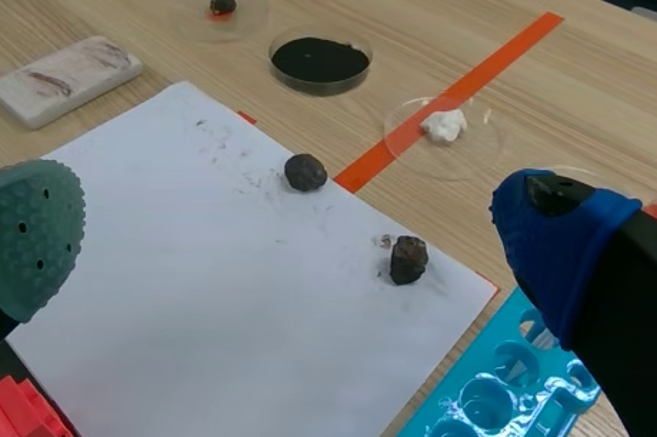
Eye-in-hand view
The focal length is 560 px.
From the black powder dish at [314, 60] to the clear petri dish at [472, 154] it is 16 centimetres.
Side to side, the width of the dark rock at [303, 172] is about 3 centimetres.
